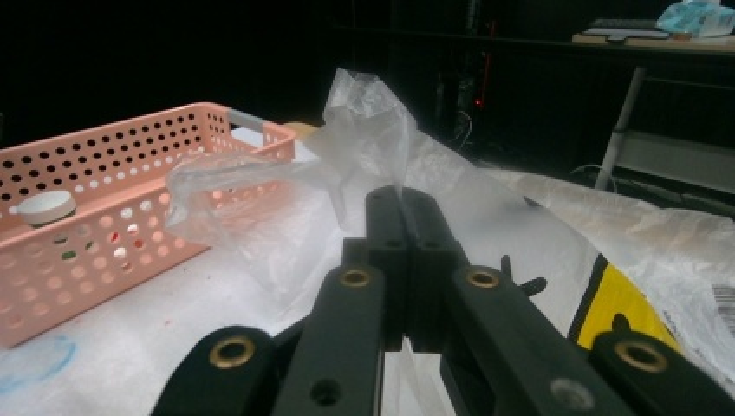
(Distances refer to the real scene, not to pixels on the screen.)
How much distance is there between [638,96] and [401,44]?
85.5cm

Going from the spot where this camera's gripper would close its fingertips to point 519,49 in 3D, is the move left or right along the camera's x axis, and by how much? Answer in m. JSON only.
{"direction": "right", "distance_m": 0.365}

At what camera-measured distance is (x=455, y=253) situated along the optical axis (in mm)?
78

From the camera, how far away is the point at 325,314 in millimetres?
61

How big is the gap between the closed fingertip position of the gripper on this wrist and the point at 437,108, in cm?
168.1

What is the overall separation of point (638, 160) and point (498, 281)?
1627 mm

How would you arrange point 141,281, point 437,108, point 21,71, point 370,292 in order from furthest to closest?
point 437,108, point 21,71, point 141,281, point 370,292

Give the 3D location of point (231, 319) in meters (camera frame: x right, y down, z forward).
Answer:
(-0.101, 0.084, 0.281)

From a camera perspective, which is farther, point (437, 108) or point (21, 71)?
point (437, 108)

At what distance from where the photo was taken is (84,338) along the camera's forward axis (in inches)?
10.70

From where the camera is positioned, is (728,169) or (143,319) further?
(728,169)

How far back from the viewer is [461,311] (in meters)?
0.065

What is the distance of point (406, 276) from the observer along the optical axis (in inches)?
3.18

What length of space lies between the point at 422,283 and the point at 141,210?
289 mm

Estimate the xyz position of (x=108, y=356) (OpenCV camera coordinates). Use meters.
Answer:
(-0.178, 0.103, 0.258)

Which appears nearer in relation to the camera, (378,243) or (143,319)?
(378,243)

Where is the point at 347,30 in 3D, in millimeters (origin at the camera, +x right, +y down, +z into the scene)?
(-66, -604, 1279)

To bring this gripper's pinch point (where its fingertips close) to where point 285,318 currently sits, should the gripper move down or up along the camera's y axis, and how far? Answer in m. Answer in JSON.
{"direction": "down", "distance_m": 0.075}

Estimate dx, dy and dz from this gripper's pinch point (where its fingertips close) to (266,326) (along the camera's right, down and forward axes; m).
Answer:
(-0.082, 0.080, 0.160)

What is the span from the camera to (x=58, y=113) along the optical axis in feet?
3.018

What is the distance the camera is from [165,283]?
320 mm

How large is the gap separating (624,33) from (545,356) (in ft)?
4.084

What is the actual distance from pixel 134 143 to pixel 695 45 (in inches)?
43.22

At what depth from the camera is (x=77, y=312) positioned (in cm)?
28.9

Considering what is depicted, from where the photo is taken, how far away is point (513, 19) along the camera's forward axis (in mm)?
1702

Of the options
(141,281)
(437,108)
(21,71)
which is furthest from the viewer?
(437,108)

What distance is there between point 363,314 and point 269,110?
1.589 meters
